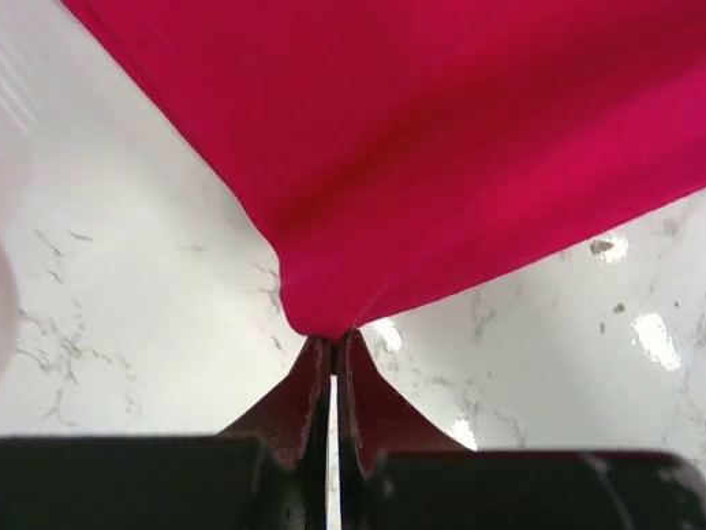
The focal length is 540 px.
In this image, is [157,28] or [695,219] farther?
[695,219]

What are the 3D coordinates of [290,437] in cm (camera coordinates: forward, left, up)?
(7.6, 0.9, -2.5)

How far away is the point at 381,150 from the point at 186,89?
0.076 m

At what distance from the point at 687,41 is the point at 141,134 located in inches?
7.99

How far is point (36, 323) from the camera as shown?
22.6cm

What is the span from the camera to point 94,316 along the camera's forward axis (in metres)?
0.227

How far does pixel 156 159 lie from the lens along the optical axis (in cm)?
20.7

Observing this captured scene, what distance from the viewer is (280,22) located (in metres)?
0.191

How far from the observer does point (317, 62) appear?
197mm

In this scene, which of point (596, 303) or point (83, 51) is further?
point (596, 303)

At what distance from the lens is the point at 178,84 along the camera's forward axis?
7.74 inches

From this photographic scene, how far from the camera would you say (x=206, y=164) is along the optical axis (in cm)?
20.9

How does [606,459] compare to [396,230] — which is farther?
[396,230]

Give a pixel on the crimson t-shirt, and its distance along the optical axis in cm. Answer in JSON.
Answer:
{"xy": [443, 123], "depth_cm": 20.4}

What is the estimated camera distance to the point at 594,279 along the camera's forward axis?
24.2cm

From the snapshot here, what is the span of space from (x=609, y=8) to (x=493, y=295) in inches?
4.69

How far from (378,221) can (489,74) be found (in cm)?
6.9

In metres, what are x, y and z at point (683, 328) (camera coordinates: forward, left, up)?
(0.255, -0.157, -0.030)
